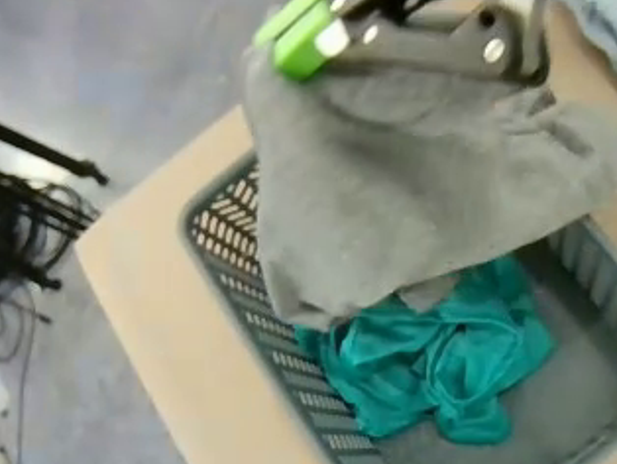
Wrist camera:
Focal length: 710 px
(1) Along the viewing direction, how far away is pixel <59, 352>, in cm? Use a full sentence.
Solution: In this image, the depth of pixel <59, 352> is roughly 159.1 centimetres.
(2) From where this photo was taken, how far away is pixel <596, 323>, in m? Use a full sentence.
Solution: From the viewpoint of this photo, pixel <596, 323> is 0.508 metres away.
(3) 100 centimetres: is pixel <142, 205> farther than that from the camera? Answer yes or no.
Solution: No
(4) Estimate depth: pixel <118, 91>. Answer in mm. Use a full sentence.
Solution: The depth of pixel <118, 91> is 1694 millimetres.
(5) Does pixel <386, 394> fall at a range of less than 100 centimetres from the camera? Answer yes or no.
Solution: Yes
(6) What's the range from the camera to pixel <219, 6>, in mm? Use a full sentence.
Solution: From where the picture was taken, pixel <219, 6> is about 1680 millimetres away.
